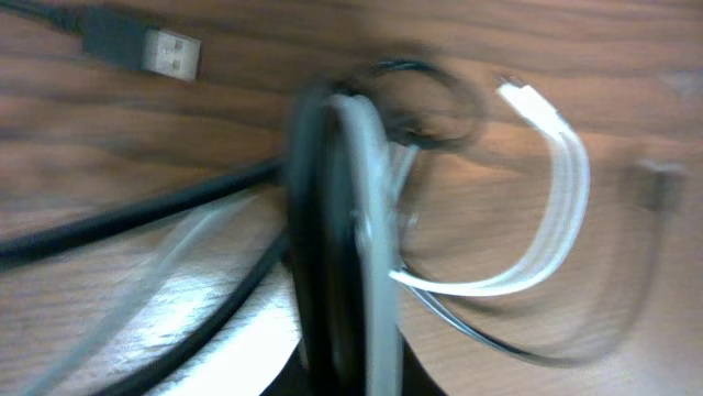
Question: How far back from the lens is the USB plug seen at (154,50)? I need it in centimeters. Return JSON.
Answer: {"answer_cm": 11.5}

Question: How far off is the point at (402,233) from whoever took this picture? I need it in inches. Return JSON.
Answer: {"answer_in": 6.0}

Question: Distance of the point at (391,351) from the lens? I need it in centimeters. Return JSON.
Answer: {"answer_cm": 6.7}

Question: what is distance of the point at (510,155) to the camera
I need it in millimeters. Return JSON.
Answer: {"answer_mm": 164}

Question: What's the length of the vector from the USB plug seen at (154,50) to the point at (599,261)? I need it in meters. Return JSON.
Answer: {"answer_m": 0.226}

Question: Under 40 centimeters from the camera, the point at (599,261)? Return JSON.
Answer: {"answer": true}

